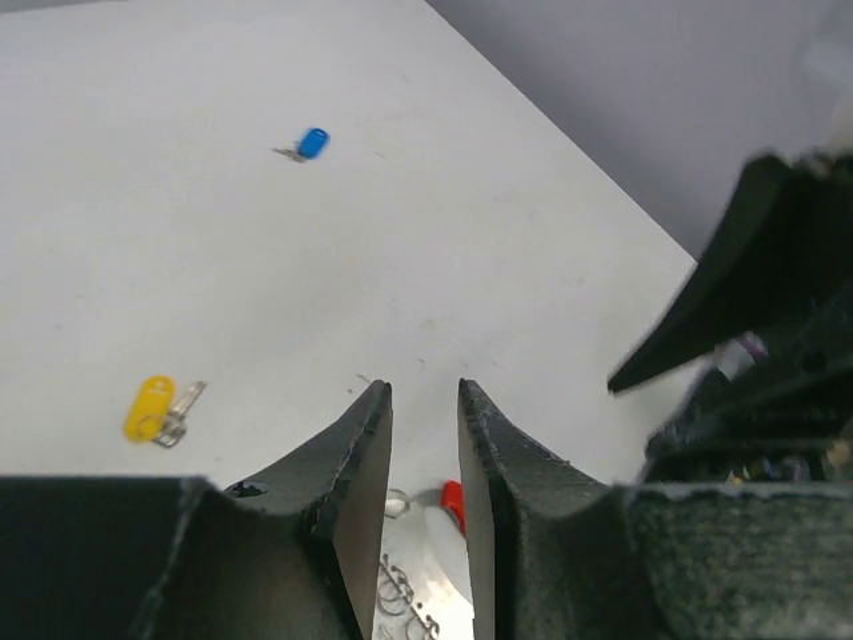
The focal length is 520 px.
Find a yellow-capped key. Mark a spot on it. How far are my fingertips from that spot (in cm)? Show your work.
Where the fingertips would meet: pixel (427, 388), depth: about 14.9 cm
Yellow-capped key: pixel (152, 403), depth: about 35.7 cm
Ahead = object depth - fingertip depth = 35.7 - 14.9 = 20.8 cm
Right of the fingertips: about -18.9 cm
Down from the fingertips: about 3.6 cm
Distance = sqrt(ahead^2 + right^2 + down^2) = sqrt(20.8^2 + (-18.9)^2 + 3.6^2) = 28.3 cm
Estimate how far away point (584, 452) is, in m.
0.479
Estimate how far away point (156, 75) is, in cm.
50.2
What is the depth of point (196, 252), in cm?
42.7
